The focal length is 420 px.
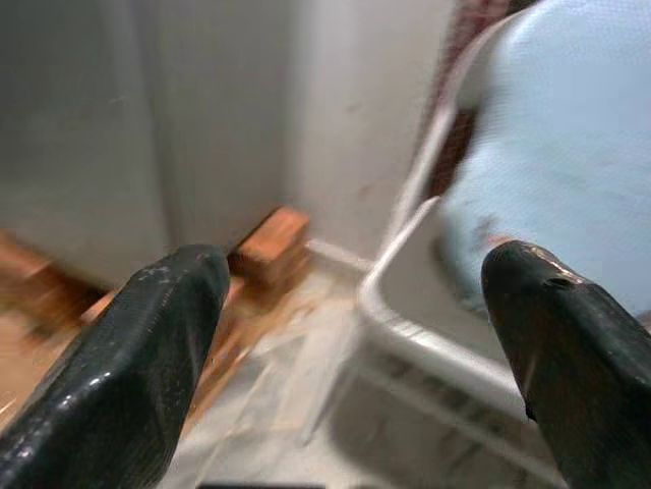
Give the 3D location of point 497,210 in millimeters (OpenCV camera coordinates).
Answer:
(221, -45, 536)

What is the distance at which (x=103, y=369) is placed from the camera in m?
0.056

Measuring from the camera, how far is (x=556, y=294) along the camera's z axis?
0.237 ft

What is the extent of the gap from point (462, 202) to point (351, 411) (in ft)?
1.720

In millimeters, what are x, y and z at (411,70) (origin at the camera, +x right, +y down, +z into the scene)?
(160, -335, 792)

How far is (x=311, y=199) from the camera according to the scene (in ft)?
3.375

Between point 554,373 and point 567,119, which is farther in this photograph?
point 567,119

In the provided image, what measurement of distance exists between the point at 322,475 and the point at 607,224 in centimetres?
63.9

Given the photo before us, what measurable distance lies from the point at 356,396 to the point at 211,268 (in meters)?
0.861

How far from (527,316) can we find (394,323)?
1.467 ft

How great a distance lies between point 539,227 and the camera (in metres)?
0.519

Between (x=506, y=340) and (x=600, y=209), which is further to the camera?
(x=600, y=209)

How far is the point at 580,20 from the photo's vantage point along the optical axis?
1.668 ft

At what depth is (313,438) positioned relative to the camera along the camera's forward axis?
81.6 cm

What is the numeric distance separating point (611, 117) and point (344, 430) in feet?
2.300

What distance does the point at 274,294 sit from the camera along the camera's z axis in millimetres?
975

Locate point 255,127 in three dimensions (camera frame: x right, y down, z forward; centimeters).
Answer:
(-14.3, -23.1, 81.4)

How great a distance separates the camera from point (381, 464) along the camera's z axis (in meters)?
0.799

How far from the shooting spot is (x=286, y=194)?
41.13 inches

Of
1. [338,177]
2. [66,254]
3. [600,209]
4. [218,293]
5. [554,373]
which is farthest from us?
[338,177]

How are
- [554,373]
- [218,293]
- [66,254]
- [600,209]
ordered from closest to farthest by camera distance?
[554,373] < [218,293] < [600,209] < [66,254]

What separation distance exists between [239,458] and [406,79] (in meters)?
0.792

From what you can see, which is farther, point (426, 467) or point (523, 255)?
point (426, 467)
